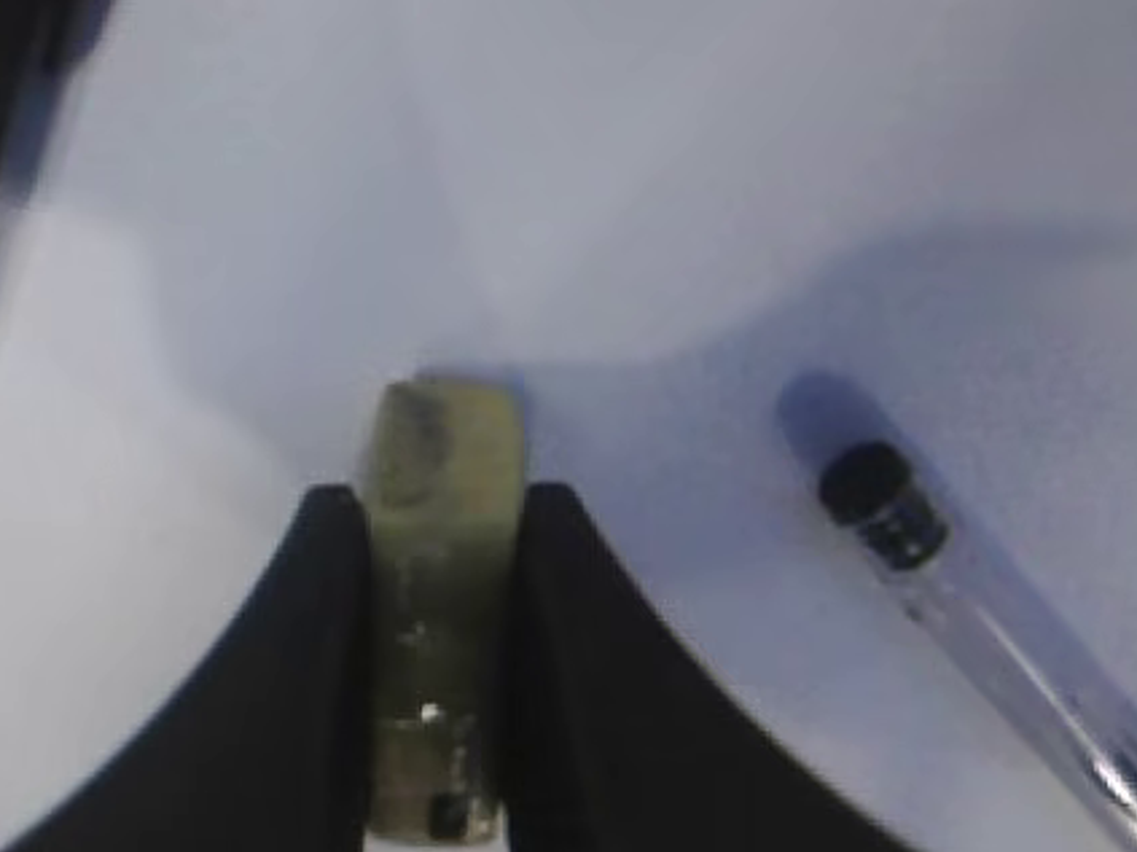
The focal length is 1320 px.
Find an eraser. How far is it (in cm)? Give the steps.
Pixel: (444, 568)
Edge pixels: (440, 372), (440, 845)
Span in pixels = 845 - 372 = 473 px
Actual span ~ 3.9 cm
Depth = focal length * actual span / span in pixels = 1320 * 3.9 / 473 = 10.9 cm
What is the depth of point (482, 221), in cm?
11.4
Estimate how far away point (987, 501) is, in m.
0.120
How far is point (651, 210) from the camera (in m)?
0.112
